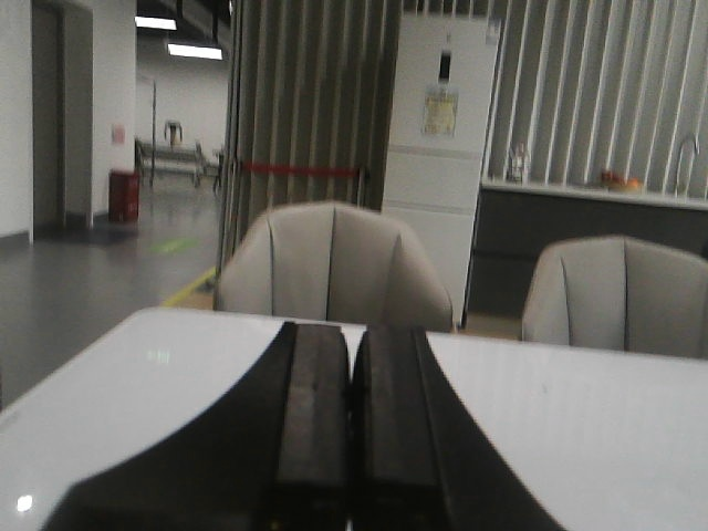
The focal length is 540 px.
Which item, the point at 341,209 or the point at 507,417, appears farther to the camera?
the point at 341,209

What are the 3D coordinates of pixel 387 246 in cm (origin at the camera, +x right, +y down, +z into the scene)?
(7.1, 1.2, 116.7)

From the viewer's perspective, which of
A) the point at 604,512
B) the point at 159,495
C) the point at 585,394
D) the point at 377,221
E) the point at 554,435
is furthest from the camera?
the point at 377,221

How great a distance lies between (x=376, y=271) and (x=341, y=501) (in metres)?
1.09

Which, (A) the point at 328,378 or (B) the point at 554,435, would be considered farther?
(B) the point at 554,435

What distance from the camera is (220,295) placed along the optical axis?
1042 mm

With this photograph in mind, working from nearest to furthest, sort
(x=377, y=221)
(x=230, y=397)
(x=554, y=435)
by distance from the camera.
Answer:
(x=230, y=397), (x=554, y=435), (x=377, y=221)

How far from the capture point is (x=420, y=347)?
10.7 cm

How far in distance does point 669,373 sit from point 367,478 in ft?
2.98

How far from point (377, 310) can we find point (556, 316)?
0.35m

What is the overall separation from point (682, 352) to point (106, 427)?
39.70 inches

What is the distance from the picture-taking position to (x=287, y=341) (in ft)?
0.35

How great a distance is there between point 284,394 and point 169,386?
1.988 feet

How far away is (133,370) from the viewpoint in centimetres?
67.4

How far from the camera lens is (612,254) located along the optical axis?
111.0 cm

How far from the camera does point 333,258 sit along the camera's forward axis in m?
1.19

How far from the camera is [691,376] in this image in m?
0.82

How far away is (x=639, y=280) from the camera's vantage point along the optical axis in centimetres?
109.4

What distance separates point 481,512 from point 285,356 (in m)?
0.05

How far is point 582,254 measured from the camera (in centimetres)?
109.7

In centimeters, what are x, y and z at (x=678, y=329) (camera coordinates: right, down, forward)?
(62.5, 17.1, 105.7)

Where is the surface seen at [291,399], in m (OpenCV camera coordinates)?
(-0.010, 0.025, 0.087)

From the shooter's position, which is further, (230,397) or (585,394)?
(585,394)
